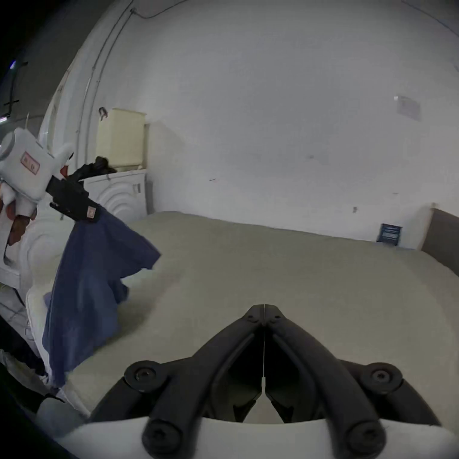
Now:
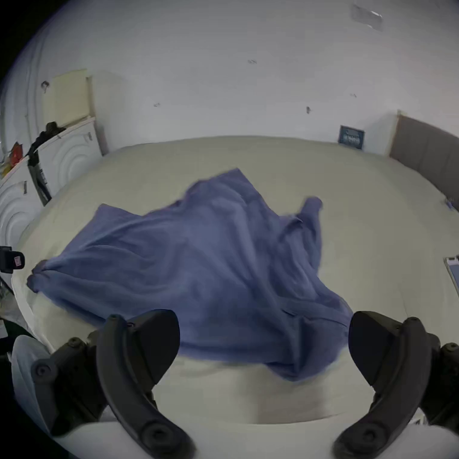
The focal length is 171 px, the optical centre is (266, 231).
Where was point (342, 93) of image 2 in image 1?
[384, 192]
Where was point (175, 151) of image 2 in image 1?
[226, 232]
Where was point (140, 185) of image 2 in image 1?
[198, 271]
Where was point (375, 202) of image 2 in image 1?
[414, 310]
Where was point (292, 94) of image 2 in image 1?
[341, 192]
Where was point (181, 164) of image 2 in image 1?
[238, 256]
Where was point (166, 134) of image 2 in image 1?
[217, 210]
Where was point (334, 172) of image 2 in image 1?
[379, 278]
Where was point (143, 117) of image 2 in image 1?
[196, 186]
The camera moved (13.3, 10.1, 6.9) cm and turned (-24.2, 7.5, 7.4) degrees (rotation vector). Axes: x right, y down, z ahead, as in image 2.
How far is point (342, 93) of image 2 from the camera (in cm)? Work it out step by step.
Same point in image 1: (384, 192)
Lens distortion: too large to triangulate
Estimated depth ≈ 71.6 cm
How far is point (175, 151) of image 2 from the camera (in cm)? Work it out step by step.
Same point in image 1: (226, 232)
Lens distortion: too large to triangulate
Estimated depth ≈ 81.3 cm
